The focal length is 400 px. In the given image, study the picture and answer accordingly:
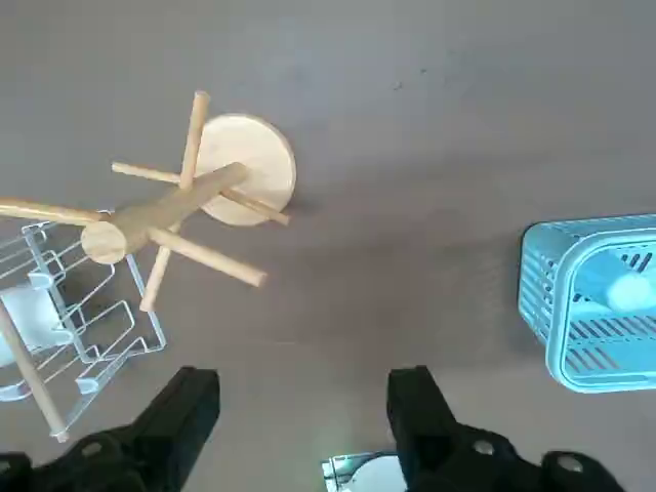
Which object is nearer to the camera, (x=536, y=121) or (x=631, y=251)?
(x=536, y=121)

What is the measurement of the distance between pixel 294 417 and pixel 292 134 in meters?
0.463

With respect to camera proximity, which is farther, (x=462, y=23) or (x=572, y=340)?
(x=572, y=340)

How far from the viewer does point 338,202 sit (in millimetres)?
556

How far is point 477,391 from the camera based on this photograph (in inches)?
25.90

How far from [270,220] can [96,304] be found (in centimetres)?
29.9

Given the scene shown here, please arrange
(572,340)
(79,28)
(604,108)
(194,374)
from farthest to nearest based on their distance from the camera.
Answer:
(572,340), (604,108), (79,28), (194,374)

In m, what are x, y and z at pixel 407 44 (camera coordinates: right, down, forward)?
(0.095, -0.257, 0.492)

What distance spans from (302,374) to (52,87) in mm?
535

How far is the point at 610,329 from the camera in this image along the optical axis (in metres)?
0.570

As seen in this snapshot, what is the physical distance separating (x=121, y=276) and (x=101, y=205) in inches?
4.21

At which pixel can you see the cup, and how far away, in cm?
[619,289], 50.9 cm

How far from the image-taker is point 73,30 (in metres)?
0.484

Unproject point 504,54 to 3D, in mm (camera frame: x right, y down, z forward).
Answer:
(219, -247, 497)

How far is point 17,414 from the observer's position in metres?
0.666

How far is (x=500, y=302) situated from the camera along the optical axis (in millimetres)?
607

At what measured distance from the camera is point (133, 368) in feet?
2.097

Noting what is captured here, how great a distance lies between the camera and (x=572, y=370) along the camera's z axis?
49.5 cm
